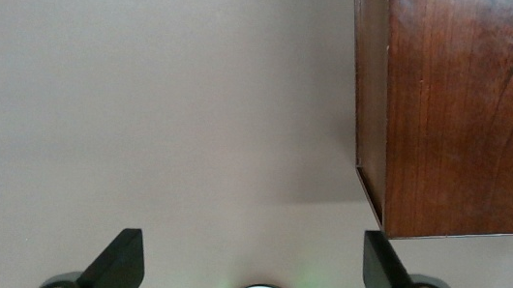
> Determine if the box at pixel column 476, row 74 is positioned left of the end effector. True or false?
False.
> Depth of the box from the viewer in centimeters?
39.9 centimetres.
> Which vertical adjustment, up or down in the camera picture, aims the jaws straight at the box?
I'd say up.
